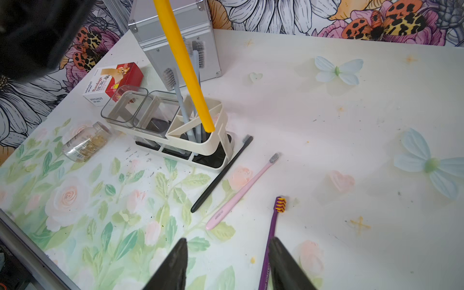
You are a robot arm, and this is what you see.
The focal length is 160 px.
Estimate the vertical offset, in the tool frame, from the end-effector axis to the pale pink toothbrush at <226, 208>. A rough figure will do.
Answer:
down by 13 cm
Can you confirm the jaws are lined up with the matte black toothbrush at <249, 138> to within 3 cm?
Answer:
no
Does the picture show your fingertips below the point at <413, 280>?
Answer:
no
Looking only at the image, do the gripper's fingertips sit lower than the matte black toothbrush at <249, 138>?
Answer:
yes
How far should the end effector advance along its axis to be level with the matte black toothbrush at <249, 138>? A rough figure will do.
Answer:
~26 cm
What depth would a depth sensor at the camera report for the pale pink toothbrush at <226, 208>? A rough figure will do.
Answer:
~30 cm
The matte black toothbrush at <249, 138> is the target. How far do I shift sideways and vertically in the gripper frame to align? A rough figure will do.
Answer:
right by 4 cm and down by 4 cm
